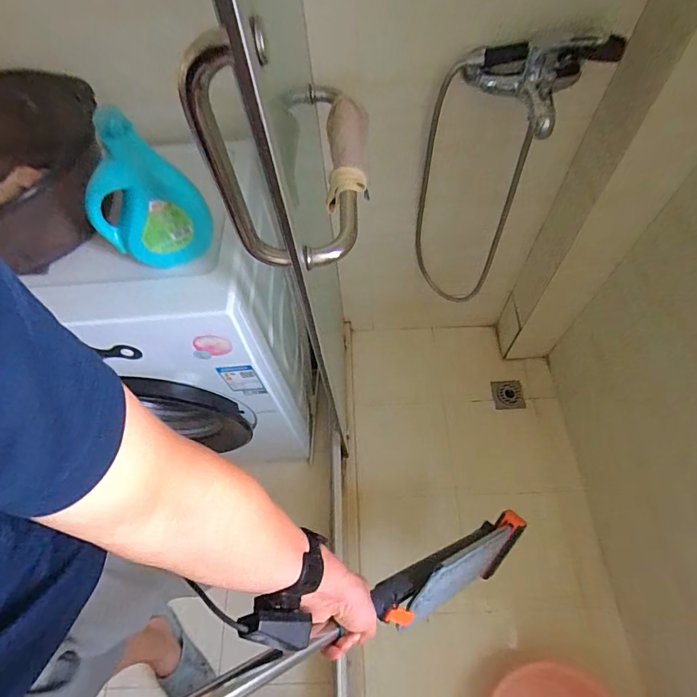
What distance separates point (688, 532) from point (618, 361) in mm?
456

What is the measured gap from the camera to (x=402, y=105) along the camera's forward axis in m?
0.777

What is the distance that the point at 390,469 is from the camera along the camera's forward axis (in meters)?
1.348

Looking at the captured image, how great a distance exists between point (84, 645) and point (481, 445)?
114.7cm

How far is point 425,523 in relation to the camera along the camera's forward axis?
1.254 metres

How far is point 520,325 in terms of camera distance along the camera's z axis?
136.0 centimetres

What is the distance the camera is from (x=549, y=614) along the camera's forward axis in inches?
44.17

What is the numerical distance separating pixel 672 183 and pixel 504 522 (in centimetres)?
74.6

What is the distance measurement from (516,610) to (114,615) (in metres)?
1.043

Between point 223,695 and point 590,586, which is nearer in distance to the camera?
point 223,695

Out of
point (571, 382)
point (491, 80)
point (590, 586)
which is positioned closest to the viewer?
point (491, 80)

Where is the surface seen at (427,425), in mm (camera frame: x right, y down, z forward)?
(264, 256, 1418)

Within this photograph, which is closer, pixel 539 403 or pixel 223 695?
pixel 223 695

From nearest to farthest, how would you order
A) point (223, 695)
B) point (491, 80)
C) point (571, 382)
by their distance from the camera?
point (223, 695) → point (491, 80) → point (571, 382)

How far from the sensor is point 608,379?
1236 mm

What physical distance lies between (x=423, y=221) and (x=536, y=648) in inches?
44.53

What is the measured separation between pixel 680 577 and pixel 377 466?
2.651 ft

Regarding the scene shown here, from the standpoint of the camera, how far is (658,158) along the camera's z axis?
0.773m

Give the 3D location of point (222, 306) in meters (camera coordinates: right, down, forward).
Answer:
(-0.192, -0.063, 0.644)

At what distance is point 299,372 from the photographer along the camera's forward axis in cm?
119.4

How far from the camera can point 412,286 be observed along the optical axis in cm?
136.2

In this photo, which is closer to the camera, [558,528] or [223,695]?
[223,695]

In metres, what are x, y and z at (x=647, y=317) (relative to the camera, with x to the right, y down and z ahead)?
(0.761, -0.079, 1.079)
